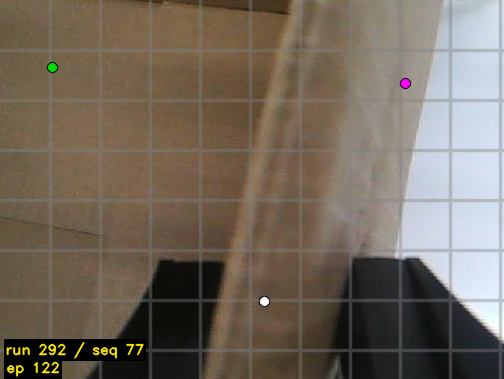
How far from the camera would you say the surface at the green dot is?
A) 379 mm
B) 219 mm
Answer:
A
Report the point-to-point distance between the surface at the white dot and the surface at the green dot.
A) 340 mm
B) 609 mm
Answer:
A
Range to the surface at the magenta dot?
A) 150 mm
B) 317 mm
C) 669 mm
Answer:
A
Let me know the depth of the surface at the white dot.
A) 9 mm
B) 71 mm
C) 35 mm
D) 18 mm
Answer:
B
